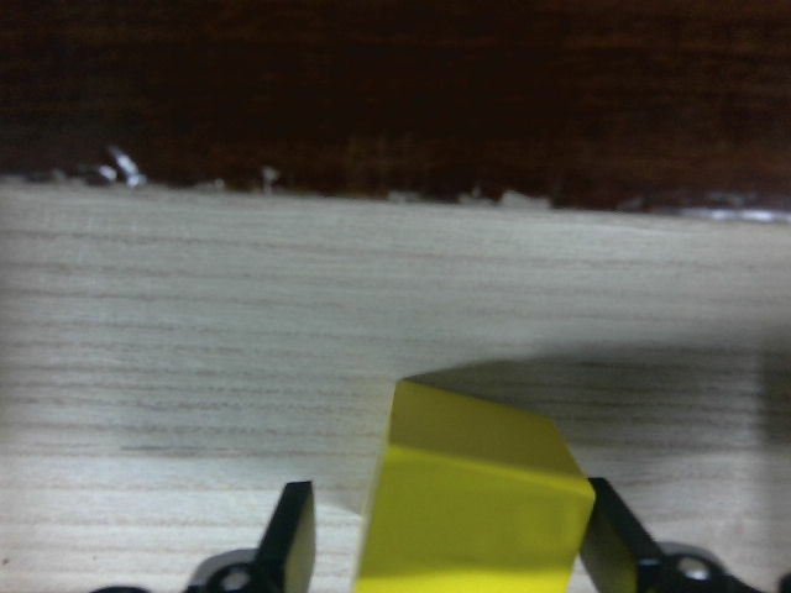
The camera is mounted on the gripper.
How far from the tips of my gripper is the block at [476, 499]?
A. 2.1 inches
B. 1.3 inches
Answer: B
